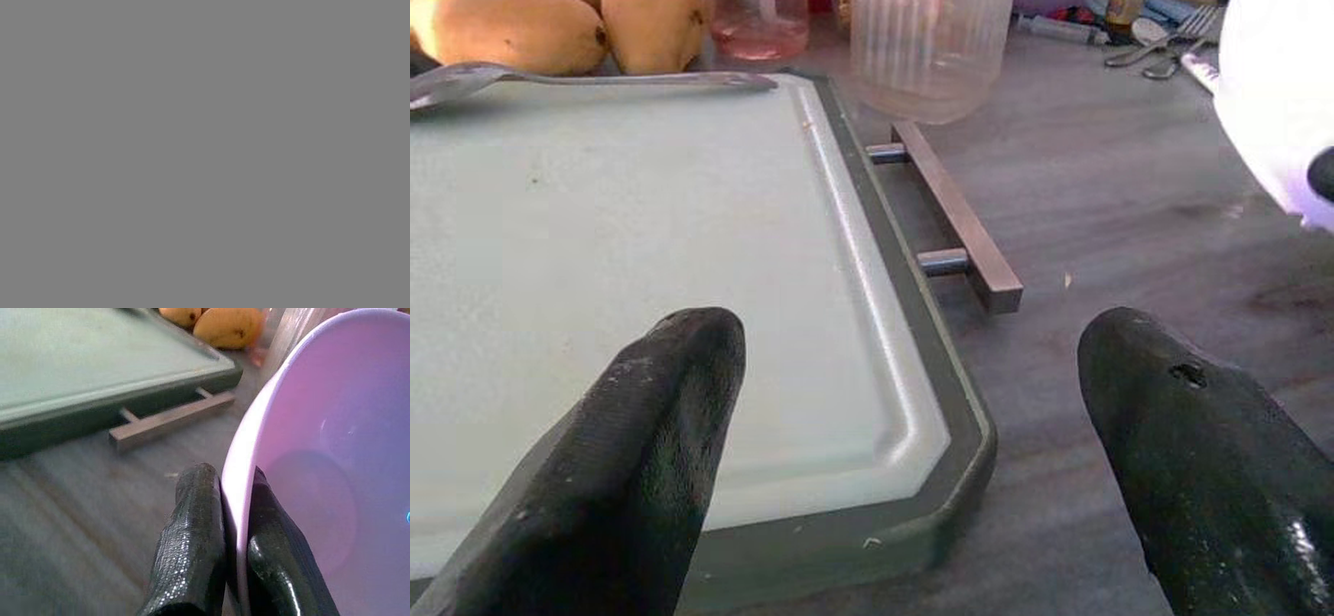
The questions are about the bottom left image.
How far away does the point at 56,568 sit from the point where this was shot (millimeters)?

114 mm

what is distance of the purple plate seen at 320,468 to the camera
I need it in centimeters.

14.6 cm

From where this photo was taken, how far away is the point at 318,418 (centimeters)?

13.6 cm

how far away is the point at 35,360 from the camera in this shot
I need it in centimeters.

18.9 cm

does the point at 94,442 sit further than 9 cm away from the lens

yes

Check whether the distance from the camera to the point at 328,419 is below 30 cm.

yes

